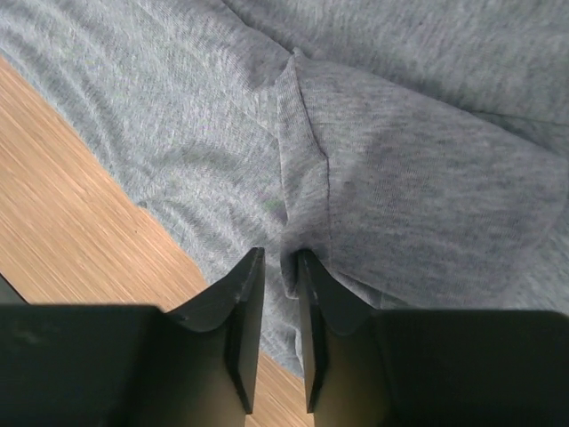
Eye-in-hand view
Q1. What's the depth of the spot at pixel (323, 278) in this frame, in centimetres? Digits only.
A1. 10.5

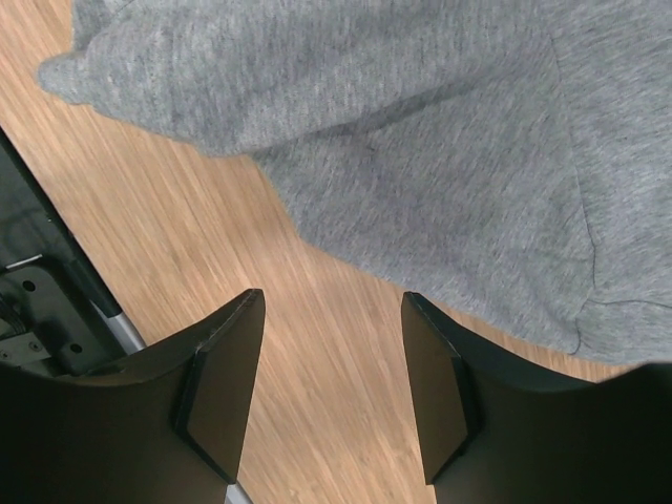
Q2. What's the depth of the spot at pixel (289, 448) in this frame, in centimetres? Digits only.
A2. 25.7

